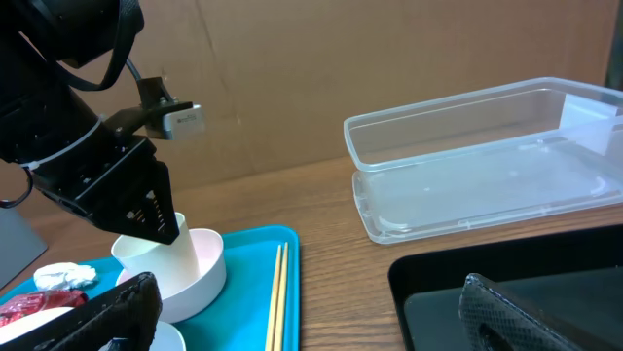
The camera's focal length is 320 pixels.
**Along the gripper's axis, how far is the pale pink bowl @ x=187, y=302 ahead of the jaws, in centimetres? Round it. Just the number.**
16

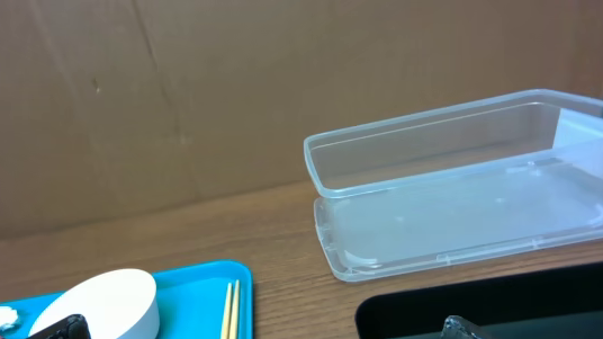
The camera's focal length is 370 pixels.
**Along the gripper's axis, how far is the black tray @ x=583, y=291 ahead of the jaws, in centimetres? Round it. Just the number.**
16

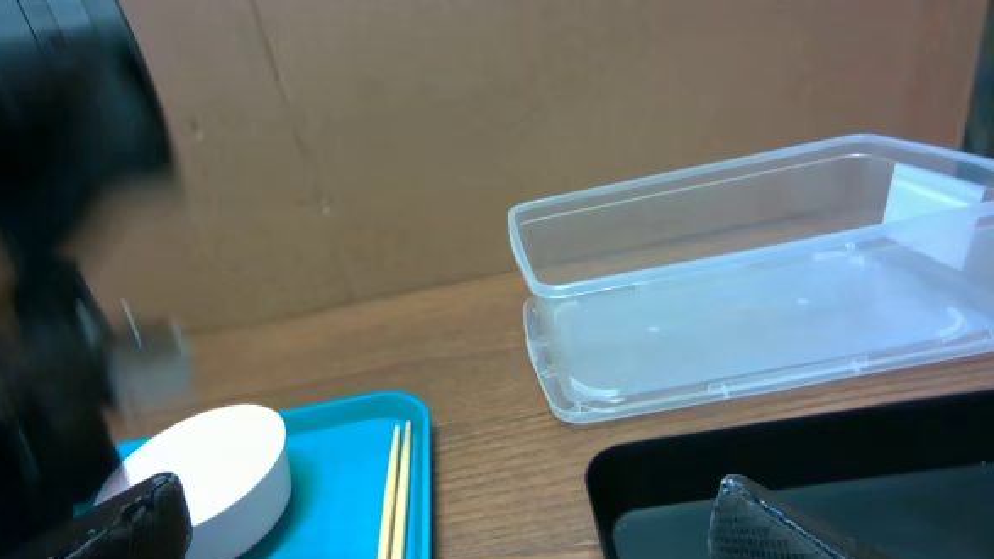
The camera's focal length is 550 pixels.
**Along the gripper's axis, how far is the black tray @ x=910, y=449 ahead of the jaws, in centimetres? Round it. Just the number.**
16

